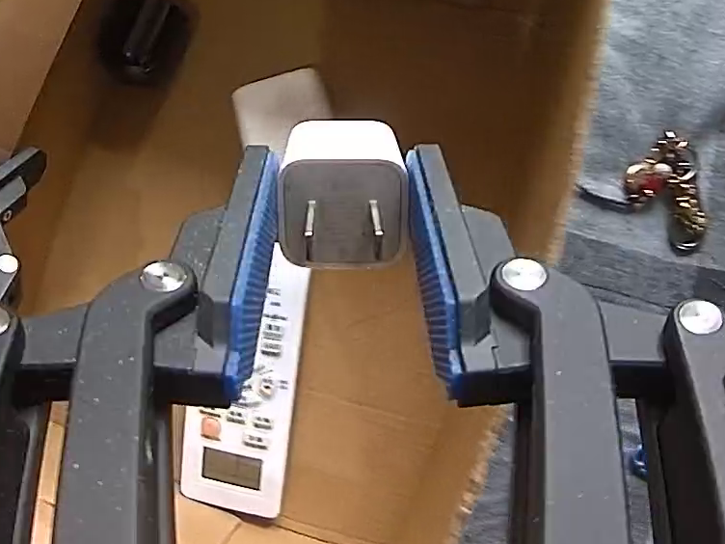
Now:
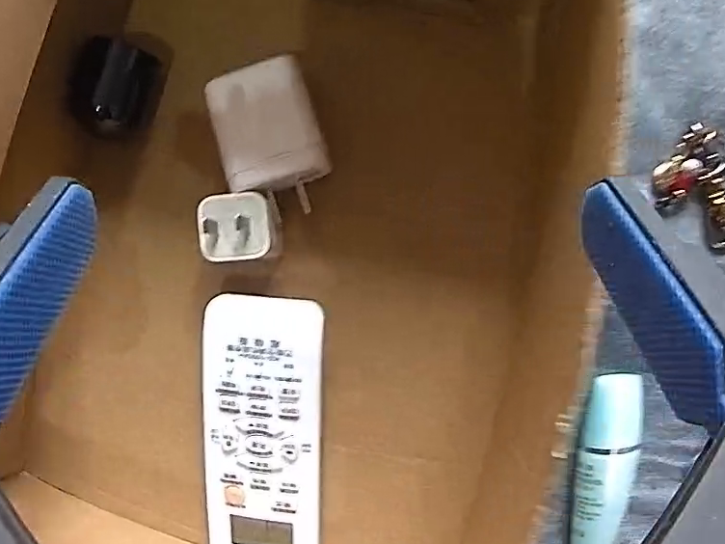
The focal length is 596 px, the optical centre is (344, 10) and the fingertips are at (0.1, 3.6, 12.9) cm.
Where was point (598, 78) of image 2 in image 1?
[574, 75]
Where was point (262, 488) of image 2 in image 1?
[237, 421]
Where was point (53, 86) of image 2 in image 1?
[88, 30]
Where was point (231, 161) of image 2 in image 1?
[245, 117]
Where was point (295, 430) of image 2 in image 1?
[275, 366]
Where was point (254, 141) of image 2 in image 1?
[267, 102]
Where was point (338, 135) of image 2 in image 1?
[344, 104]
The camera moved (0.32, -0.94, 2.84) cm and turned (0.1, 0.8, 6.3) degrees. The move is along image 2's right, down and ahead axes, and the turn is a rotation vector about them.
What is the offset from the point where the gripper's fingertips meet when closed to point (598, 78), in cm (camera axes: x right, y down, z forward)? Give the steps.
Same point in image 1: (574, 75)
Lens distortion: significant, but it mostly cancels in the depth
With the camera's turn undone = (574, 75) rotated by (-0.1, -0.8, -6.3) degrees = (570, 51)
Disparity in x = 570 - 598 = -28 px
Pixels from centre = 570 - 344 = 226 px
Depth = (focal length * move right - pixels from centre * move ahead) / disparity = (596 * 0.32 - 226 * 2.84) / (-28) = (190.72 - 641.84) / (-28) = -451.12 / (-28) = 16.1 cm
Right of the camera ~ 7.4 cm
Down from the camera ~ 2.0 cm
Offset = (right, down, depth) - fingertips = (7.4, 2.0, 16.1) - (0.1, 3.6, 12.9) = (7.3, -1.6, 3.2) cm
Between the fingers? no
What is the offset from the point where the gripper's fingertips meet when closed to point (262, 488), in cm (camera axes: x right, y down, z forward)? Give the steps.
Same point in image 1: (237, 421)
Lens distortion: too large to triangulate
Depth by eye ~ 17.9 cm
Right of the camera ~ -3.3 cm
Down from the camera ~ 19.0 cm
Offset = (right, down, depth) - fingertips = (-3.3, 19.0, 17.9) - (0.1, 3.6, 12.9) = (-3.4, 15.4, 5.0) cm
Between the fingers? no
